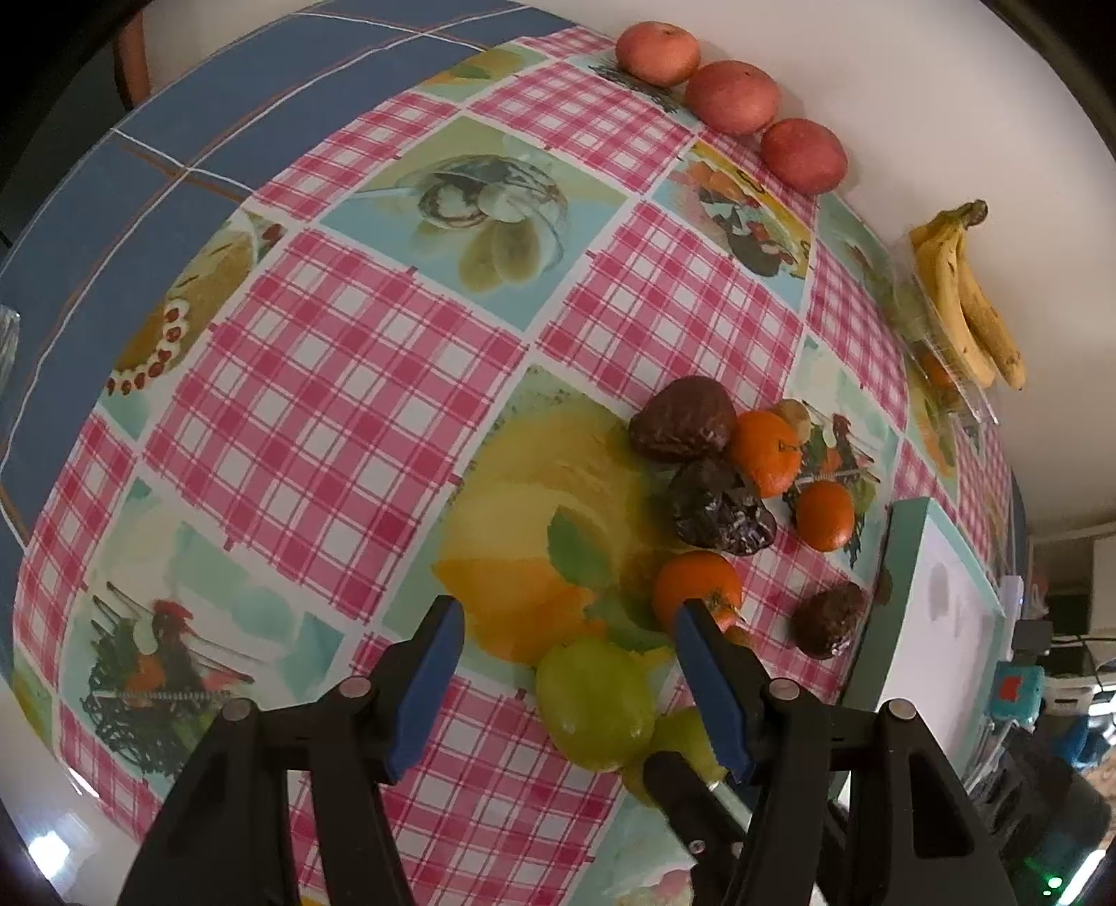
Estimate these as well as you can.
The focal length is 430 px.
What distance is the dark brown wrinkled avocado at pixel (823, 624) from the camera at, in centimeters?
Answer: approximately 17 cm
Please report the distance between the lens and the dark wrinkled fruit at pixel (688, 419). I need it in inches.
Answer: approximately 6 in
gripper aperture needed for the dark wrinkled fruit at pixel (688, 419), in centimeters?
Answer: approximately 3 cm
